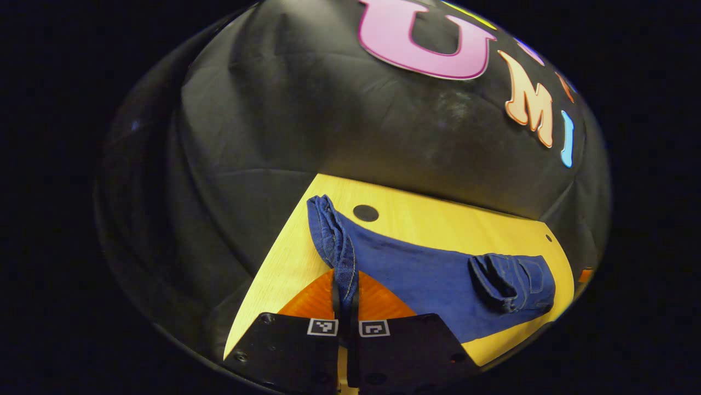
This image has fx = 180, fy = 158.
Is the point at (378,137) nearer the camera than the point at (293,249) is? no
Is the point at (219,260) nearer the camera than the point at (389,102) is? no
Is the point at (424,213) nearer the camera than the point at (434,105) is? no
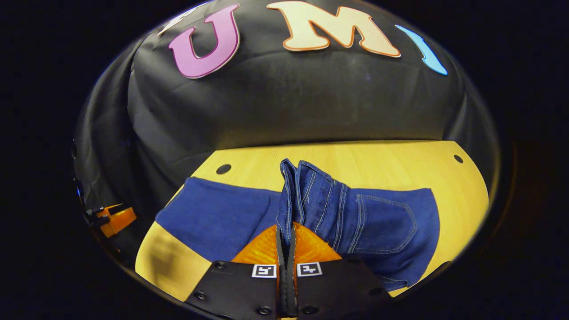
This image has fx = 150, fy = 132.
Is the point at (272,234) nearer the camera than the point at (300,266) is? no
Is the point at (192,216) nearer the camera than the point at (359,141) is? yes
Is the point at (343,99) nearer the camera than the point at (190,149) is? yes
